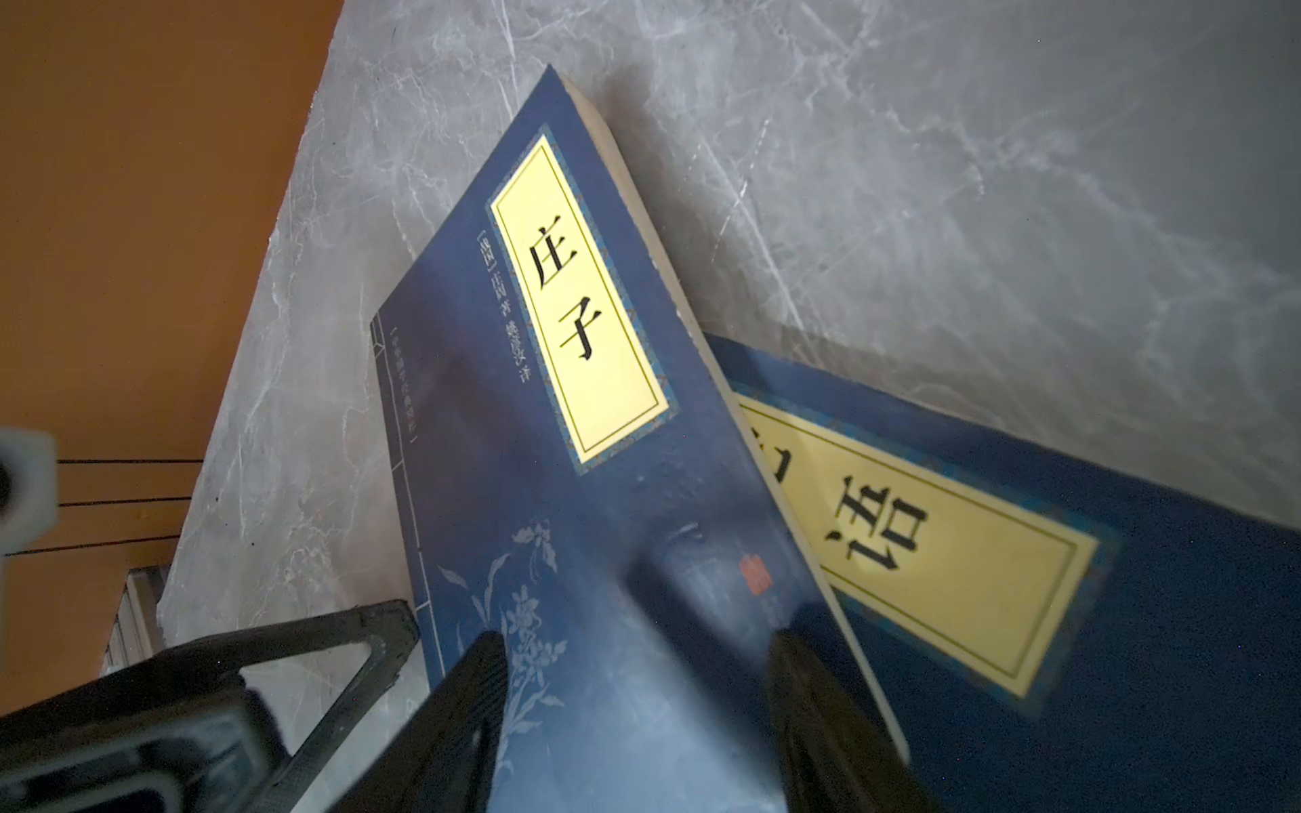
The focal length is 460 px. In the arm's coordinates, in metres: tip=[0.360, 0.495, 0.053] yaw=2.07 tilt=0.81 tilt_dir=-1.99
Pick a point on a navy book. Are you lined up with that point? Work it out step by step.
Navy book: pixel (598, 520)
Going straight down, the gripper lands at: (666, 631)
Error right in the picture ≈ -0.020 m
Error up in the picture ≈ 0.022 m
Picture right, in the arm's axes = (cos(yaw), sin(yaw)) = (cos(2.07), sin(2.07)) = (-0.479, 0.878)
Picture up, in the arm's axes = (-sin(yaw), cos(yaw)) = (-0.878, -0.479)
Move = error right × picture right + error up × picture up = -0.020 × (-0.479, 0.878) + 0.022 × (-0.878, -0.479) = (-0.010, -0.028) m
Goal = tip + move = (0.360, 0.495) + (-0.010, -0.028) = (0.350, 0.467) m
Distance to move = √((-0.010)² + (-0.028)²) = 0.030 m
Lined up (within 0.02 m)? 0.030 ≥ 0.02, so no
